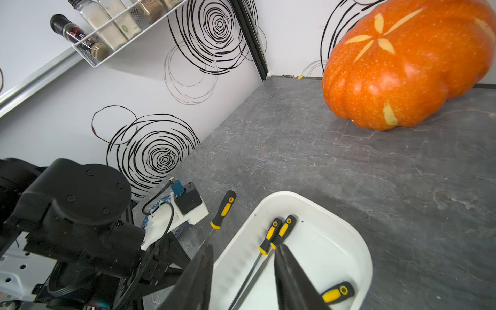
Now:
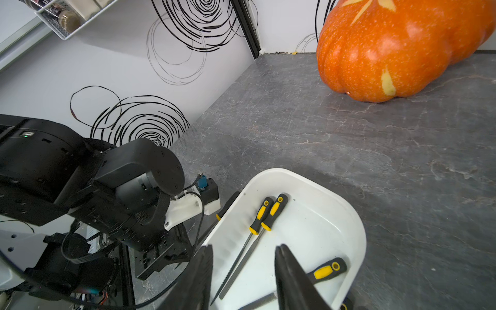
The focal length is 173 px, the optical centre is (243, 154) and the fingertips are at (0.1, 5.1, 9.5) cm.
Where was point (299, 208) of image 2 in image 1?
[307, 230]
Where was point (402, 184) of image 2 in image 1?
[406, 211]
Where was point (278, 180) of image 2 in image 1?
[286, 203]
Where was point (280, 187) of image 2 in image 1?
[289, 208]
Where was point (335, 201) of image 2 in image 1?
[342, 226]
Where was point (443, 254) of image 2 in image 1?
[448, 282]
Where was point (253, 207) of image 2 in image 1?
[263, 227]
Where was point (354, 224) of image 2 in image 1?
[361, 250]
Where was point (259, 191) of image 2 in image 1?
[269, 212]
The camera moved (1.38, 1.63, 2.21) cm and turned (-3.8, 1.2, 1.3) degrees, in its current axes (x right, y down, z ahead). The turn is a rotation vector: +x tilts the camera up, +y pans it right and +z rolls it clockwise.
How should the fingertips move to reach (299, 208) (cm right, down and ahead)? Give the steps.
Same point in image 1: (307, 230)
Lens distortion: small
Corrected for the turn = (307, 230) rotated by (3.8, -1.2, -1.3) degrees = (303, 215)
Shift in y = 215 − 208 = 7 px, too small to triangulate
Estimated depth ≈ 28.0 cm
Right of the camera ≈ 9.1 cm
Down from the camera ≈ 8.2 cm
From the fingertips = (right, down, depth) − fingertips = (9.1, 8.2, 28.0) − (0.1, 5.1, 9.5) = (9.0, 3.1, 18.5) cm
Is that point where the fingertips would close? no
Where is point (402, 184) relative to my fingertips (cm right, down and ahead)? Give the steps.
Same point in image 1: (406, 211)
Lens distortion: small, but non-square pixels can throw off triangulation
Estimated depth ≈ 23.8 cm
Right of the camera ≈ 21.9 cm
Down from the camera ≈ 3.9 cm
From the fingertips = (right, down, depth) − fingertips = (21.9, 3.9, 23.8) − (0.1, 5.1, 9.5) = (21.8, -1.2, 14.3) cm
Is that point where the fingertips would close? no
